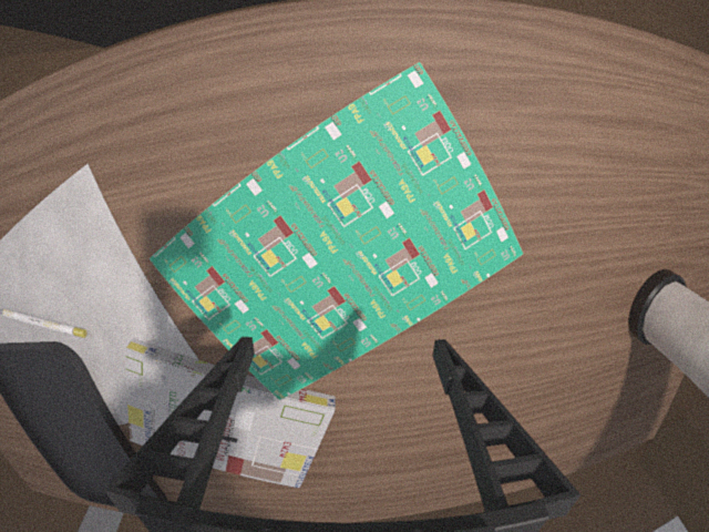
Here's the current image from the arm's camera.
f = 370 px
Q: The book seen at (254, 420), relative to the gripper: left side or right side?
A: That's left.
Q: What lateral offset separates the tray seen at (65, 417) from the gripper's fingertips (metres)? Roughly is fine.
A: Close to 0.35 metres left.
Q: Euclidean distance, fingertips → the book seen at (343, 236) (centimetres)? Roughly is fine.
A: I estimate 11 centimetres.
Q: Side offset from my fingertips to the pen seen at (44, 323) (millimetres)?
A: Looks like 310 millimetres left.
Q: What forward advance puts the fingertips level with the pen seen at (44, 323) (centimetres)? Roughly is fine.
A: About 11 centimetres along the axis.
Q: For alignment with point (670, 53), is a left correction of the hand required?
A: no
